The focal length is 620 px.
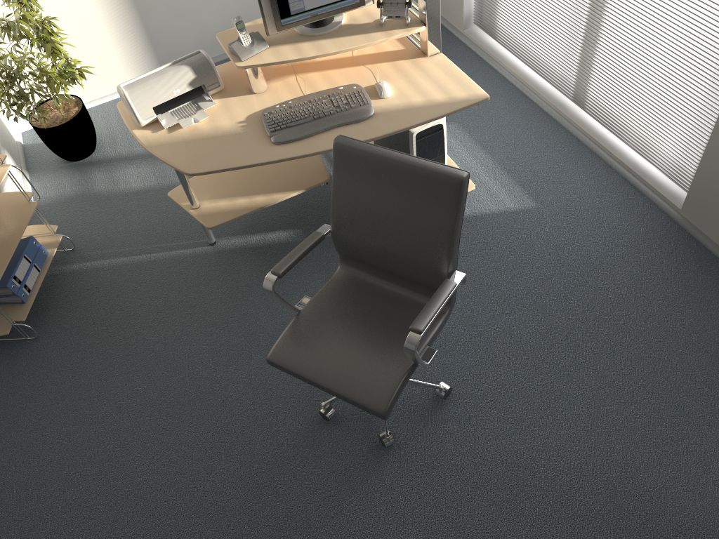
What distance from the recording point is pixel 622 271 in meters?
2.90

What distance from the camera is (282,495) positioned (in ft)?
7.96

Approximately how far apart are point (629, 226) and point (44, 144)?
3587 mm

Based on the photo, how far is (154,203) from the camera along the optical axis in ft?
11.8

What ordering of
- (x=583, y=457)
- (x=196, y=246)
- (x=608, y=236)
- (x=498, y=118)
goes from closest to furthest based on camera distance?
(x=583, y=457) → (x=608, y=236) → (x=196, y=246) → (x=498, y=118)

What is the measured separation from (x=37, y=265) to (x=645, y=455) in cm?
290

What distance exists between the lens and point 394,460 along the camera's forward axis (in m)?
2.46

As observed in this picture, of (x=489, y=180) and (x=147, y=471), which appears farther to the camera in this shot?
(x=489, y=180)

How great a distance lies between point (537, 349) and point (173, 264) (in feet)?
6.16

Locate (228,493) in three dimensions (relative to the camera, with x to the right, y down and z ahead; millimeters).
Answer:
(-517, 883, 2458)

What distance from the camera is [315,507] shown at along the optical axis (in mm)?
2383

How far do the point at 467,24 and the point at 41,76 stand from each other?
106 inches

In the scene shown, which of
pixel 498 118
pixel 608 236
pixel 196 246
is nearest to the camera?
pixel 608 236

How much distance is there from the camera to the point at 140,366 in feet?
9.47

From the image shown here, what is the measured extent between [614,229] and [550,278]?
1.48ft

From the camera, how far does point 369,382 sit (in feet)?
6.81

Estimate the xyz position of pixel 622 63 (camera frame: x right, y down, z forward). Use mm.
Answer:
(1297, -1017, 3072)

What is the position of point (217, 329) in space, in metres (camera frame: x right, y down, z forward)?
(-0.68, 0.29, 2.97)

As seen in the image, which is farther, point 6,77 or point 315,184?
point 6,77

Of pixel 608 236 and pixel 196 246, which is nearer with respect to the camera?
pixel 608 236

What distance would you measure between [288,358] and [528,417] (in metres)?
1.02

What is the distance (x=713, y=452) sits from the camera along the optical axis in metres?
2.34

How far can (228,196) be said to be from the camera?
10.3 feet
